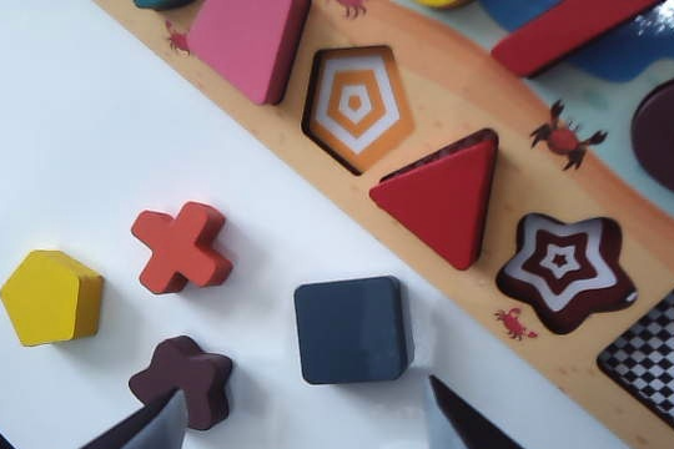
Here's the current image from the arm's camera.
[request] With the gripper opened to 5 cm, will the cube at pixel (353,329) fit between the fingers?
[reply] Yes
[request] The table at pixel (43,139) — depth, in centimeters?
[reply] 20.4 cm
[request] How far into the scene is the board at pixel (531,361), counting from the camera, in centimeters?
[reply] 17.0 cm
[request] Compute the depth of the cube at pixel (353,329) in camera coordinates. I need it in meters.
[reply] 0.171 m
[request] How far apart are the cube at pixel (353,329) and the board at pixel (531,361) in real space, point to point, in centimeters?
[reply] 5.4 cm
